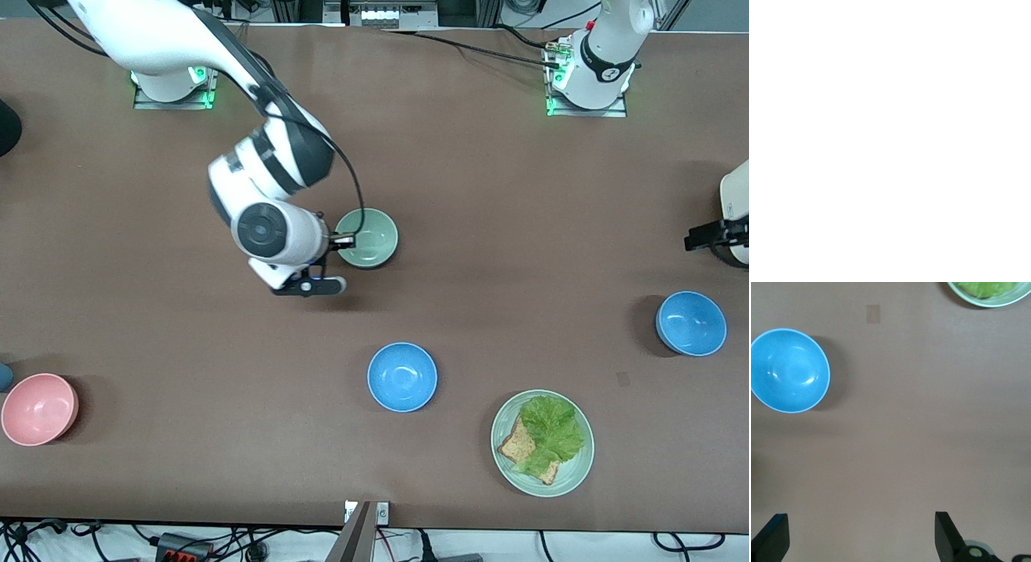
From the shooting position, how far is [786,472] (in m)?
0.496

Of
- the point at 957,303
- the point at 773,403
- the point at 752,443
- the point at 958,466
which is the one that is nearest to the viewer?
the point at 773,403

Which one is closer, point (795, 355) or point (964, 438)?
point (795, 355)

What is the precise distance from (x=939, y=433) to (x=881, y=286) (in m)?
0.289

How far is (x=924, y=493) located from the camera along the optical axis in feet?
1.783

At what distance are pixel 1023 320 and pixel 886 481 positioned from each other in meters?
0.403

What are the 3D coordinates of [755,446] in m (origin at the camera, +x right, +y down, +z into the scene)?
(-0.269, 0.049, 0.473)

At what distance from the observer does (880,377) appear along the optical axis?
0.459 m

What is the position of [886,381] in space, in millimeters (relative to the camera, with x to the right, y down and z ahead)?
(-10, -75, 462)

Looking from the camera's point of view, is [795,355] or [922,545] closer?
[795,355]

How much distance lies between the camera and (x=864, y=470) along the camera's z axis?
0.512 metres

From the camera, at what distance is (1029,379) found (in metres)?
0.490

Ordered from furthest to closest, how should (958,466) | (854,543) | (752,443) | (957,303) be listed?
(854,543)
(958,466)
(752,443)
(957,303)

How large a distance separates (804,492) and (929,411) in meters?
0.311

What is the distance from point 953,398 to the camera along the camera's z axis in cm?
48.5

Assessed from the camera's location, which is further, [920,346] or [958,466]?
[958,466]

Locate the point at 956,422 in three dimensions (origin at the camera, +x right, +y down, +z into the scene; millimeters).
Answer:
(131, 1, 501)

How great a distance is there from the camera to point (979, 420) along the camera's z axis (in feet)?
1.655

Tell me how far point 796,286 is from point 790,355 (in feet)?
0.368

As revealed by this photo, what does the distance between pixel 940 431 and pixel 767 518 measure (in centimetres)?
41.7

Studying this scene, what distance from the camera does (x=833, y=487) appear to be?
1.695 feet

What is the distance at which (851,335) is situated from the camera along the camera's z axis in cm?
43.2

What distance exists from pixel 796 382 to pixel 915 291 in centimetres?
26.0
